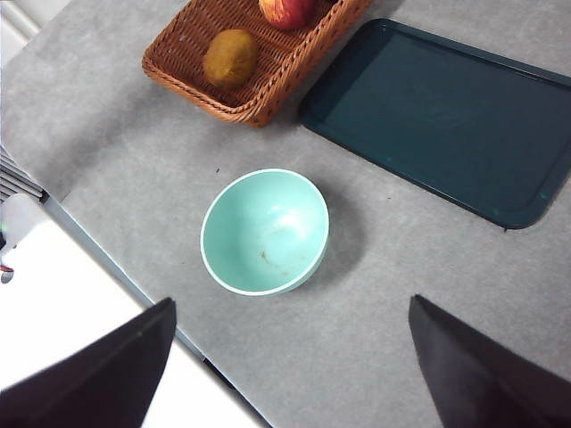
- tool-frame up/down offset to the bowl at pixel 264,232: down 3.7 inches
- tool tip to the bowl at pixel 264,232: 11.4 inches
